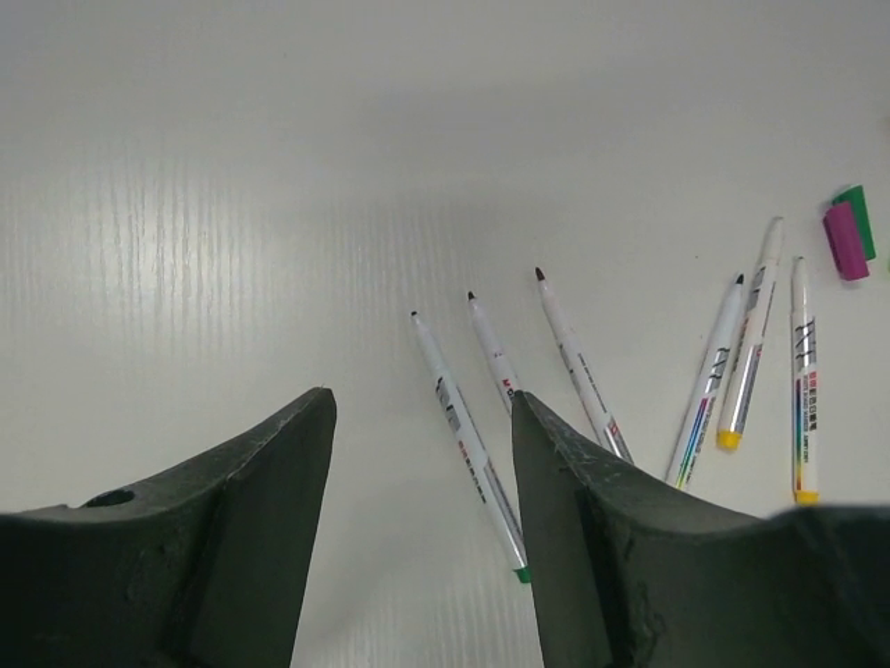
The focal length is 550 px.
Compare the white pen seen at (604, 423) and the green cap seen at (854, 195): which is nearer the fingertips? The white pen
